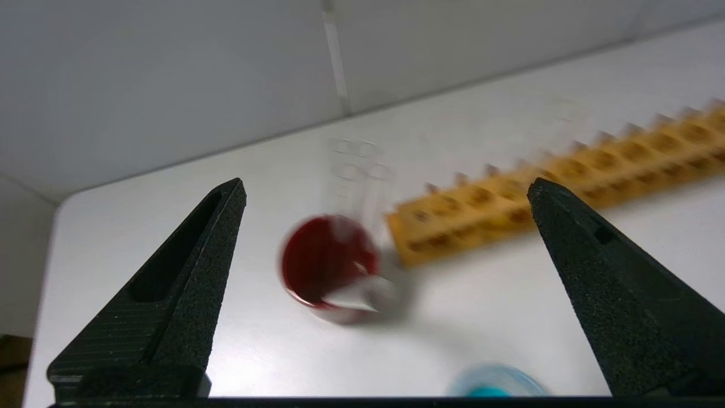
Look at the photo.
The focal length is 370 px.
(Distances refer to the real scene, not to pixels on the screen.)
Straight-line distance, point column 396, row 84 to point column 228, row 30? Reply in plain English.
About 20.5 centimetres, straight-line.
Straight-line distance, point column 315, row 383 to point column 294, row 184? Reply in plain English.
About 21.9 centimetres, straight-line.
Straight-line distance, point column 721, row 153 to point column 636, row 341? Reply in plain English.
About 46.6 centimetres, straight-line.
Compared with point column 636, row 341, is point column 721, row 153 farther from the camera? (Y/N)
Y
How far off is point column 396, row 84 from whoever took this picture? Reply in plain English.
Close to 45.6 centimetres.
